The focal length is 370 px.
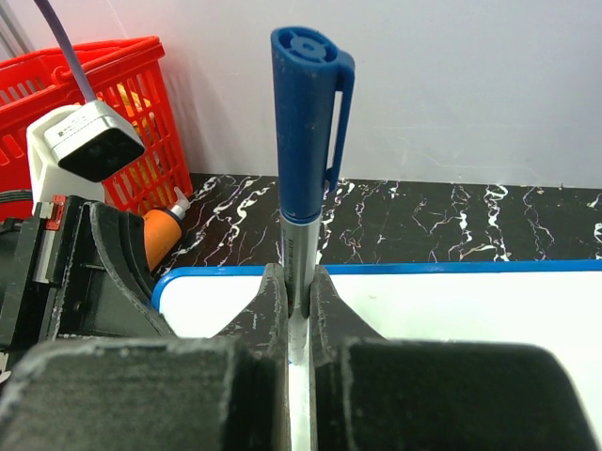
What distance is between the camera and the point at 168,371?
0.033 meters

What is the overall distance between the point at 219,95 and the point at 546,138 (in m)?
0.445

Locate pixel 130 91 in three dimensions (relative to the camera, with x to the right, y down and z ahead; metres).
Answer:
(-0.223, -0.177, 0.468)

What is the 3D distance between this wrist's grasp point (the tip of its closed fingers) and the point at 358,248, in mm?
305

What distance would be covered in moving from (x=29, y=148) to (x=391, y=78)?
0.385m

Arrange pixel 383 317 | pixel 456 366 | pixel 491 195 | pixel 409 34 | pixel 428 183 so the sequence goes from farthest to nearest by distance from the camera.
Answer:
pixel 428 183
pixel 491 195
pixel 409 34
pixel 383 317
pixel 456 366

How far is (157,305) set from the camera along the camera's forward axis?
0.723ft

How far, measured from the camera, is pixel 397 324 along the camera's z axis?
18.5cm

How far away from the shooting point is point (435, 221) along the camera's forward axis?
1.506 feet

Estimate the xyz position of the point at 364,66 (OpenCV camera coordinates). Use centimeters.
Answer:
(7.4, -20.2, 45.3)

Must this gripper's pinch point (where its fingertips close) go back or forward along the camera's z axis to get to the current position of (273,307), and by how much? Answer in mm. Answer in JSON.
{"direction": "back", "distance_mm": 49}

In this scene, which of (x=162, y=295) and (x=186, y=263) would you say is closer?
(x=162, y=295)

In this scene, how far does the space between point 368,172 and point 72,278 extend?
433 mm

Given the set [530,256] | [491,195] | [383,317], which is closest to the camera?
[383,317]

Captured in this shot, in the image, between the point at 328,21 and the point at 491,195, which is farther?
the point at 491,195

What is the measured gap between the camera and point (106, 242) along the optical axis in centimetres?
20.8

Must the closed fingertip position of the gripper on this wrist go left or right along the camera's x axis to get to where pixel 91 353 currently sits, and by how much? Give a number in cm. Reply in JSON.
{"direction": "left", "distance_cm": 1.8}

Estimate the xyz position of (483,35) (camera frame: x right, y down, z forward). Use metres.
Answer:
(0.191, -0.207, 0.387)

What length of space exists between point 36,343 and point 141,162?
0.358 metres

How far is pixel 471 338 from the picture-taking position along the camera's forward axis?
176mm

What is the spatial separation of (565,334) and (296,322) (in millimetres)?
127

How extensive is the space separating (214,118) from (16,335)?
0.467m

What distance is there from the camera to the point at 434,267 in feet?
0.632

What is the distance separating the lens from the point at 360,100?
483 mm

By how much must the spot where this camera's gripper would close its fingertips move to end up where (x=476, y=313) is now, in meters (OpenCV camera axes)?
(0.085, 0.021, 0.029)

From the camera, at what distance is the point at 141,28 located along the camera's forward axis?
1.729 feet

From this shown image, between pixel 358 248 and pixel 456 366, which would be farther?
pixel 358 248
